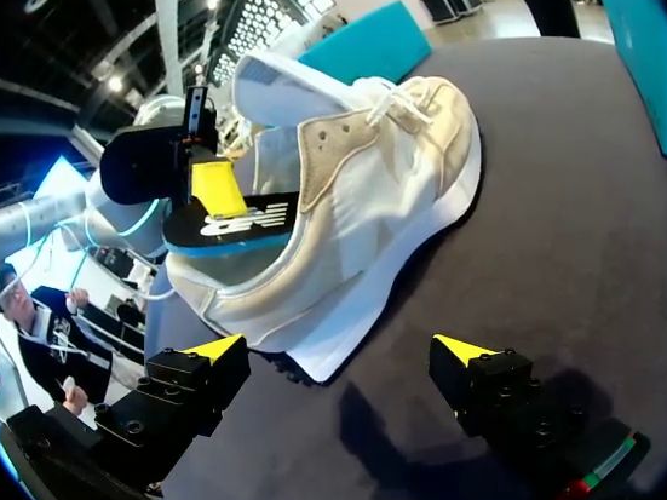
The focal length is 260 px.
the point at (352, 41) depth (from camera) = 0.306 meters
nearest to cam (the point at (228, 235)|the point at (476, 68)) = The point at (228, 235)
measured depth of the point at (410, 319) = 0.152 meters
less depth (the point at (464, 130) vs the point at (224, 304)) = The point at (224, 304)
